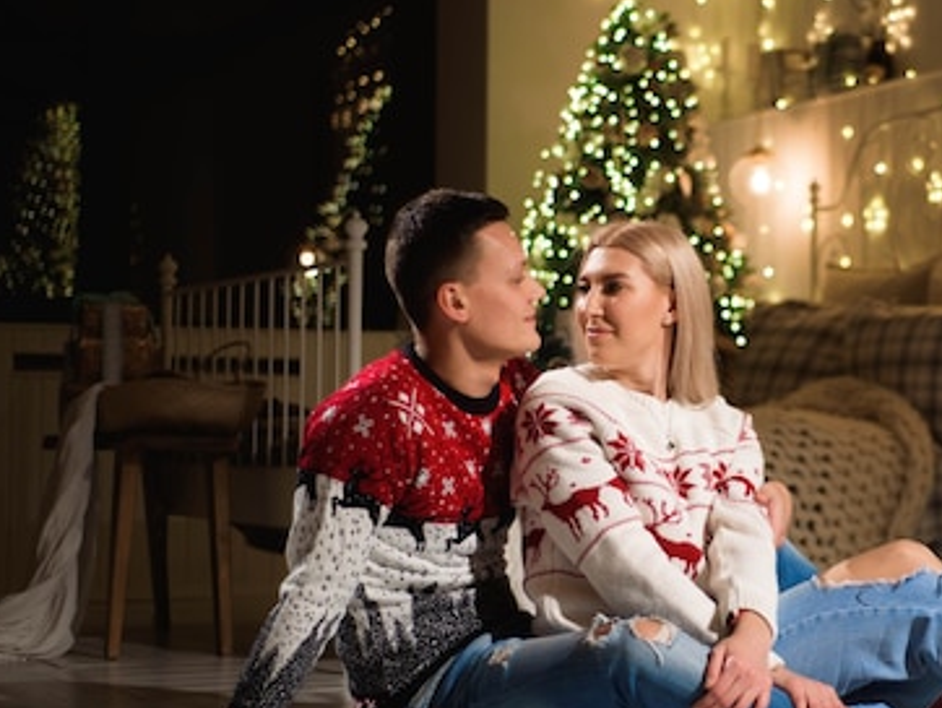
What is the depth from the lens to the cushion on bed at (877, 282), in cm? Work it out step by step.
Edges: (820, 289), (930, 281)
True span parallel to the image plane ≈ 32.9 cm
Span in pixels = sqrt((930 - 820)^2 + (289 - 281)^2) = 110 px
Focal length ≈ 2180 px
Depth = focal length * true span / span in pixels = 2180 * 32.9 / 110 = 652.0 cm
